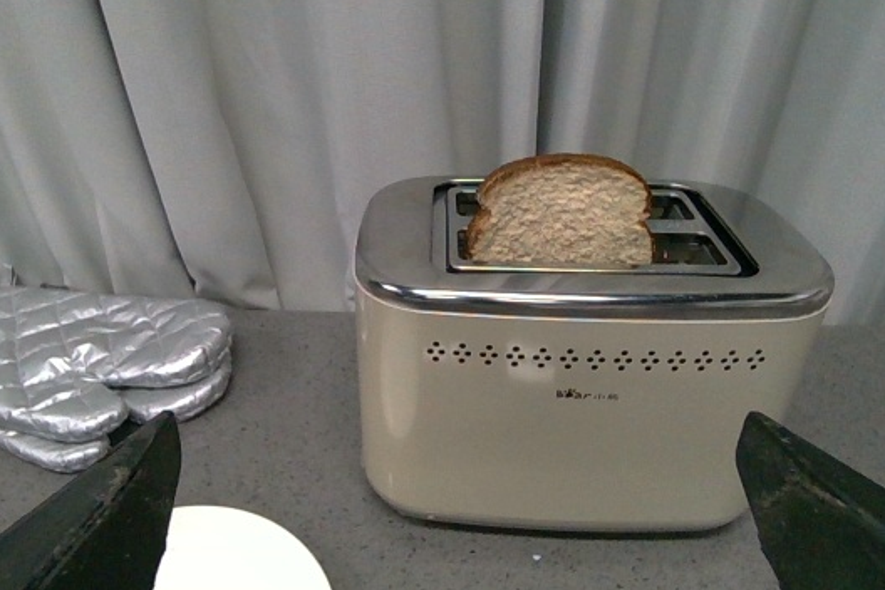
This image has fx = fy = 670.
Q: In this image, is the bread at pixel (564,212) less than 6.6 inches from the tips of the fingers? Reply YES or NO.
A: NO
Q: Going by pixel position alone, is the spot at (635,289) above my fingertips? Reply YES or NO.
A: YES
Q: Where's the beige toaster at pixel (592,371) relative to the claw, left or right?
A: right
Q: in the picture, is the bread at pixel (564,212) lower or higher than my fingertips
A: higher
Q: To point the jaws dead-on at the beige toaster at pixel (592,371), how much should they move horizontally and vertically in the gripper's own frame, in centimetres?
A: 9.4 to the right; 13.9 down
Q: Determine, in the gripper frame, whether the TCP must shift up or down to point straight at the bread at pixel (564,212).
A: down
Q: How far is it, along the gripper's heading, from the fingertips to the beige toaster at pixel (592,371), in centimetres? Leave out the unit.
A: 19.3
